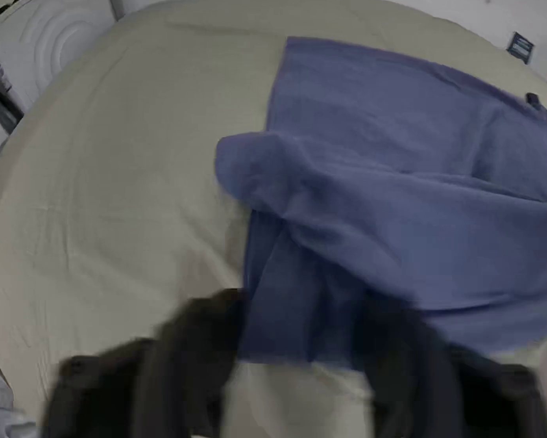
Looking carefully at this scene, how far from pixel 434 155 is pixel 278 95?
139mm

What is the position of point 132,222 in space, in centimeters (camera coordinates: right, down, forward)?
(-9.9, 0.4, 13.8)

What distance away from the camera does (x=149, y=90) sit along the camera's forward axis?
0.202 meters

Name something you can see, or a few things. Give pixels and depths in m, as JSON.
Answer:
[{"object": "blue short-sleeved shirt", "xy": [412, 162], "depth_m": 0.136}]

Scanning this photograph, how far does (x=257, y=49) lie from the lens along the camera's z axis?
8.61 inches

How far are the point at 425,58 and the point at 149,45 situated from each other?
18.05 inches

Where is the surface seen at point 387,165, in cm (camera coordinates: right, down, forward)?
(7.8, -3.6, 13.7)

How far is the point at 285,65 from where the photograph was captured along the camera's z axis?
0.193 m

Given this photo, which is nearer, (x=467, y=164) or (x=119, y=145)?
(x=467, y=164)

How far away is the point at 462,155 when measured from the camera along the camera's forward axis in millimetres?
134

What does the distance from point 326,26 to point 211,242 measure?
355 mm

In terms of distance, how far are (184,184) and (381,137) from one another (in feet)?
0.487

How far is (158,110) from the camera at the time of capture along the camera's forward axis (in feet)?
0.602

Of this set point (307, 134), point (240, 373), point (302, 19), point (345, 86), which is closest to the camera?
point (240, 373)

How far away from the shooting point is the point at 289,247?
124 mm

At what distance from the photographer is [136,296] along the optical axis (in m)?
0.118

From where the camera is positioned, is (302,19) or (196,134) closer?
(196,134)

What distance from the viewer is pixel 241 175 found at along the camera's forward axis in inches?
5.20
